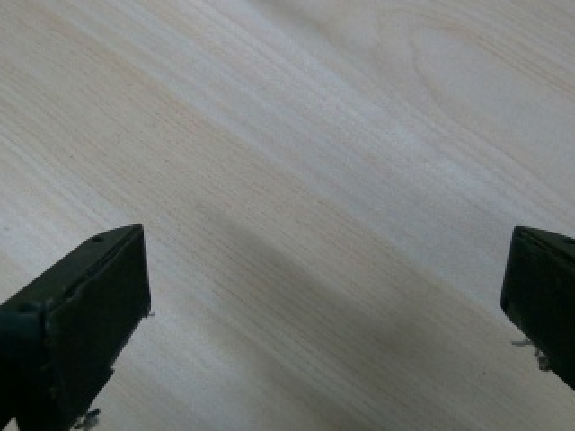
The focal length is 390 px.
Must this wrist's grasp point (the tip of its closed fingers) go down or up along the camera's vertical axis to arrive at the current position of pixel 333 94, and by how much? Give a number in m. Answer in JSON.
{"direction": "up", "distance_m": 0.049}

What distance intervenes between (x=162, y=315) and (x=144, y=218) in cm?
3.3

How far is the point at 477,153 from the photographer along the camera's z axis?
0.13m

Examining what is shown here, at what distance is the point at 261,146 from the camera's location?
0.14 meters

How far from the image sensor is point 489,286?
0.410 feet

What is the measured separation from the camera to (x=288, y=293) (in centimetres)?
12.8

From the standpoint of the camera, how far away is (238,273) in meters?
0.13

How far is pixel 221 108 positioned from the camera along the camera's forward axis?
140 mm

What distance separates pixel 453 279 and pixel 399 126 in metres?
0.05

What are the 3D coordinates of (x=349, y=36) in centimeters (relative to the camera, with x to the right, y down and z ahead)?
(2.3, -6.5, 14.2)

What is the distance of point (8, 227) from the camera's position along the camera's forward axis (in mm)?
137

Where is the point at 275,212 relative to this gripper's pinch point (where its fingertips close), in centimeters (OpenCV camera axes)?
(-1.3, -0.7, 2.0)

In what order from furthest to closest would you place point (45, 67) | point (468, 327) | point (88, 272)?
point (45, 67) → point (468, 327) → point (88, 272)

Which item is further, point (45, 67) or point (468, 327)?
point (45, 67)

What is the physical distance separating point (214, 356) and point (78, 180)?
3.08 inches

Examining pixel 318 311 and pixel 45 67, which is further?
pixel 45 67

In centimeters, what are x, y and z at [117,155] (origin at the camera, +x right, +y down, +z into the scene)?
(-6.1, -2.1, 13.9)

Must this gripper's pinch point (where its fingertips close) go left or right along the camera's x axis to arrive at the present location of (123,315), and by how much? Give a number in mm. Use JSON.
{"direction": "left", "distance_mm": 43}

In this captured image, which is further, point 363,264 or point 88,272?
point 363,264

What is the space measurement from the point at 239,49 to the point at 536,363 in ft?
0.48

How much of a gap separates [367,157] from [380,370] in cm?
7.0

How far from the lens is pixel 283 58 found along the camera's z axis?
0.465ft

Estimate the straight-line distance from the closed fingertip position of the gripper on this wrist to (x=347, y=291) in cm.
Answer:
2.6

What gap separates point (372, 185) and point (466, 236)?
1.36 inches

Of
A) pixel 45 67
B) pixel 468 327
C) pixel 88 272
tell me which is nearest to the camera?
pixel 88 272

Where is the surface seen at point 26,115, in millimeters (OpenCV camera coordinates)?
(-97, -37, 144)

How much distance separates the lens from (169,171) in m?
0.14
